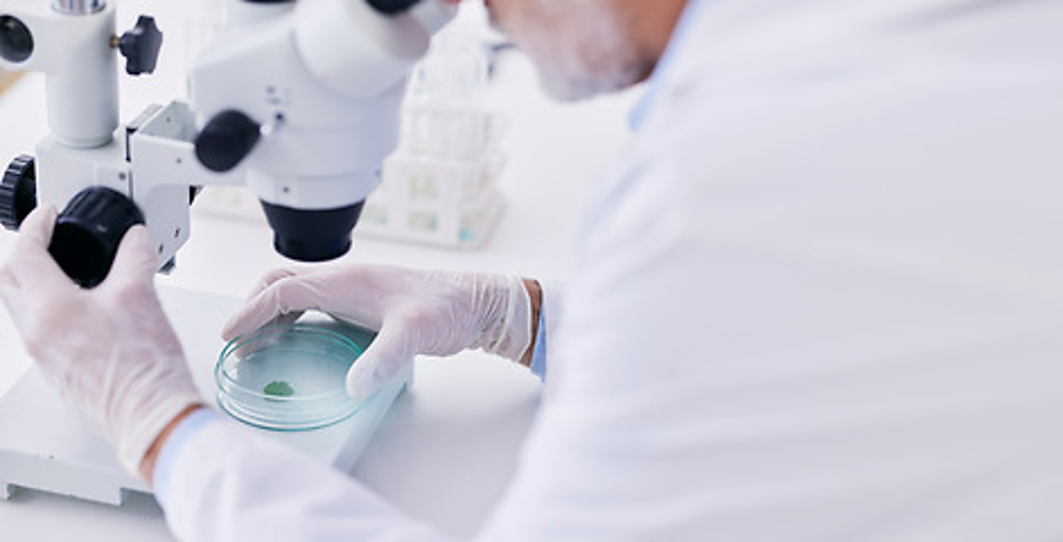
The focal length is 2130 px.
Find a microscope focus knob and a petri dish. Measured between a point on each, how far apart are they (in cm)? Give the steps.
Microscope focus knob: at (91, 233), depth ≈ 126.5 cm
Petri dish: at (287, 378), depth ≈ 135.1 cm
Gap in the image plane ≈ 13.9 cm
Depth gap = 135.1 - 126.5 = 8.6 cm
Total distance = √(gap in the image plane² + depth gap²) = √(13.9² + 8.6²) = 16.3 cm
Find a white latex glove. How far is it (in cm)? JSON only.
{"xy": [398, 312], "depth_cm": 136.7}
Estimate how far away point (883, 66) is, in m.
1.00
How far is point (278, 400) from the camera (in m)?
1.31
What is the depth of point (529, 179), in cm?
173.2
